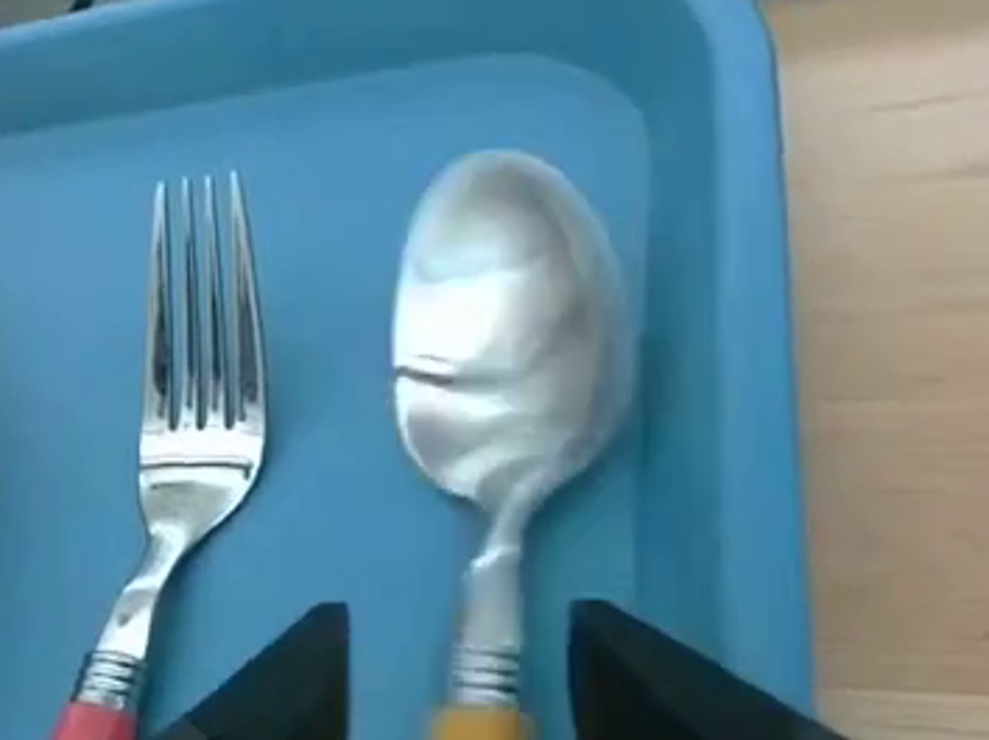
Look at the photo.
If this camera image were flipped horizontally twice, which side of the fork seen at 182,450 would the spoon seen at 504,339 be on: right or left? Answer in JSON.
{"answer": "right"}
A tight bounding box around the spoon seen at 504,339 must grow to also include the fork seen at 182,450. Which side edge has to be pushed outward, the right or left one? Answer in JSON.
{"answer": "left"}
